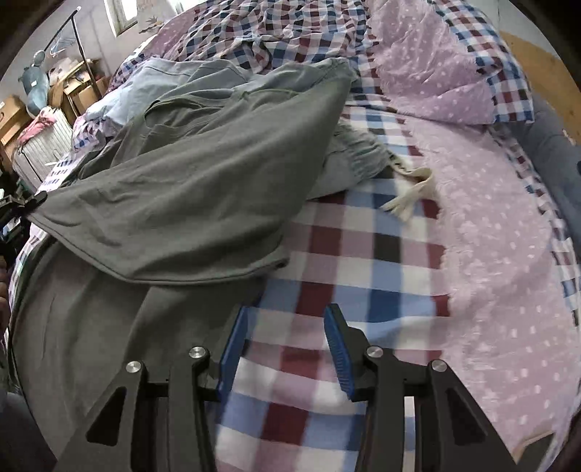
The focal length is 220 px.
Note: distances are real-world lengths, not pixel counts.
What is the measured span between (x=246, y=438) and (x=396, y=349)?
10.5 cm

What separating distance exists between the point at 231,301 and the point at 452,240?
186 millimetres

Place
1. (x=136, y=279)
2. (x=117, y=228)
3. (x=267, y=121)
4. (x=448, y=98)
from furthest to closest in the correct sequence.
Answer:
(x=448, y=98) > (x=267, y=121) > (x=117, y=228) > (x=136, y=279)

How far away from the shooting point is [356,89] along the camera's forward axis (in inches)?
13.29

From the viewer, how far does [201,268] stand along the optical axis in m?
0.136

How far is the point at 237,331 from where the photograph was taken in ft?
0.305

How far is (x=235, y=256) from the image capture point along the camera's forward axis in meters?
0.141

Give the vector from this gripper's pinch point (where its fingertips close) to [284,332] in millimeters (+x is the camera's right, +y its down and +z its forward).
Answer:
(-3, 16, 10)

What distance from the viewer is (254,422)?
3.86 inches

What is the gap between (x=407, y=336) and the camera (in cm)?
12.2

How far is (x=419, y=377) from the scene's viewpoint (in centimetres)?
6.4

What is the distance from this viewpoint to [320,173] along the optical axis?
6.70 inches

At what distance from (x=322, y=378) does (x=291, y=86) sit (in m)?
0.401

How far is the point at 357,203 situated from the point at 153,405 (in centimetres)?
19.7

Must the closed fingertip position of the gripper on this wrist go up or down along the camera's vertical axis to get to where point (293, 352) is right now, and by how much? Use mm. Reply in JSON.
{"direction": "down", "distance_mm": 26}

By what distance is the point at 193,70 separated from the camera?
1.195ft

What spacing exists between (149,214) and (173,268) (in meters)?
0.051

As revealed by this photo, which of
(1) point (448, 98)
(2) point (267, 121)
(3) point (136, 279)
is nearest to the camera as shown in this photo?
(3) point (136, 279)

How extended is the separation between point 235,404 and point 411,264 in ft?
0.508

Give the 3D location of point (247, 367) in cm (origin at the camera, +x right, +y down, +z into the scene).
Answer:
(-2.3, 6.8, 11.8)

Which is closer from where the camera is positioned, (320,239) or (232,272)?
(232,272)

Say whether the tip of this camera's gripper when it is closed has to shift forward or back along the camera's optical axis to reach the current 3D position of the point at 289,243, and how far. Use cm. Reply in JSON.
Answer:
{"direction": "forward", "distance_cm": 4.4}

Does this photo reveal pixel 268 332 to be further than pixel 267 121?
No

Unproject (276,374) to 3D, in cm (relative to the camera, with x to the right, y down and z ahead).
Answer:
(-0.6, 7.0, 11.4)

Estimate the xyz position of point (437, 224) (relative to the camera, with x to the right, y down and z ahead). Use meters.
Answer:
(0.134, -0.024, 0.165)

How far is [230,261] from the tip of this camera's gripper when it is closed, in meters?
0.049

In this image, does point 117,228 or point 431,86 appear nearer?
point 117,228
